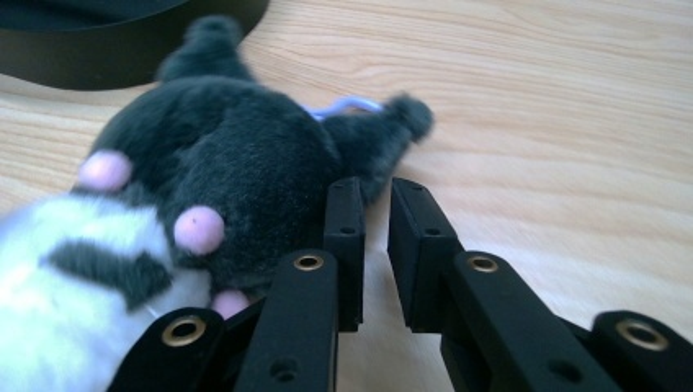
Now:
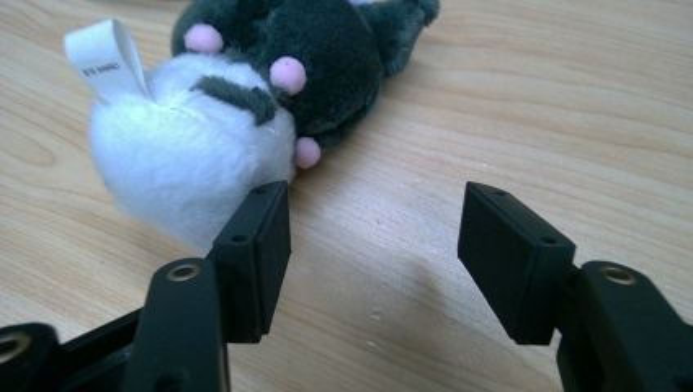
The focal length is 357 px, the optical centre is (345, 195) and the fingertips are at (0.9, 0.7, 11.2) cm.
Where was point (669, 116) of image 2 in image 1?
[656, 192]
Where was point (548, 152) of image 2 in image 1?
[519, 249]
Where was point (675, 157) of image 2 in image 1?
[672, 244]
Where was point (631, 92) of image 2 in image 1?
[610, 164]
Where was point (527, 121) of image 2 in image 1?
[492, 210]
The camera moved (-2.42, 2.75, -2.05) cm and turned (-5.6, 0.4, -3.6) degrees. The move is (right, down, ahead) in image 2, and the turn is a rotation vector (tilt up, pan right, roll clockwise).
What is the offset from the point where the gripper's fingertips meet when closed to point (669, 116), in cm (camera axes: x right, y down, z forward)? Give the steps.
Same point in image 1: (656, 192)
Lens distortion: small
With the camera's turn undone = (656, 192) rotated by (5.6, -0.4, 3.6) degrees = (653, 177)
Parallax in y = 177 - 116 = 61 px
Pixels from centre = 177 - 195 = -18 px
Depth = (focal length × move down - pixels from centre × move ahead) / parallax = (357 × 2.75 - (-18) × (-2.05)) / 61 = (981.75 - 36.9) / 61 = 944.85 / 61 = 15.5 cm
Right of the camera ≈ 14.2 cm
Down from the camera ≈ -3.5 cm
From the fingertips = (right, down, depth) - fingertips = (14.2, -3.5, 15.5) - (0.9, 0.7, 11.2) = (13.3, -4.2, 4.3) cm
Between the fingers? no
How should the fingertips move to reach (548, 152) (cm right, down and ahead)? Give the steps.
Same point in image 1: (519, 249)
Lens distortion: small
With the camera's turn undone = (519, 249) rotated by (5.6, -0.4, 3.6) degrees = (511, 224)
Parallax in y = 224 - 152 = 72 px
Pixels from centre = 224 - 195 = 29 px
Depth = (focal length × move down - pixels from centre × move ahead) / parallax = (357 × 2.75 - 29 × (-2.05)) / 72 = (981.75 - (-59.45)) / 72 = 1041.2 / 72 = 14.5 cm
Right of the camera = (x - centre x) × depth / focal length = (548 - 345) × 14.5 / 357 = 8.2 cm
Down from the camera = (y - centre y) × depth / focal length = (152 - 195) × 14.5 / 357 = -1.7 cm
From the fingertips = (right, down, depth) - fingertips = (8.2, -1.7, 14.5) - (0.9, 0.7, 11.2) = (7.3, -2.4, 3.3) cm
Between the fingers? no
